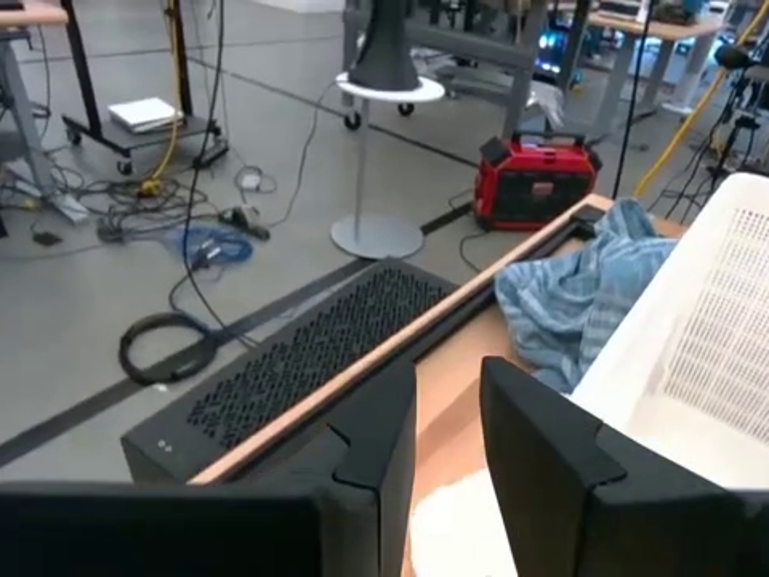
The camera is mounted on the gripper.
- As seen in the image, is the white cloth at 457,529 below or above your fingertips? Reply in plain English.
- In the image, the white cloth at 457,529 is below the fingertips.
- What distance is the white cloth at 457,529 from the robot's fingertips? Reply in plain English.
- 294 millimetres in a straight line.
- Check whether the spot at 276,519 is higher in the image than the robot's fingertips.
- No.
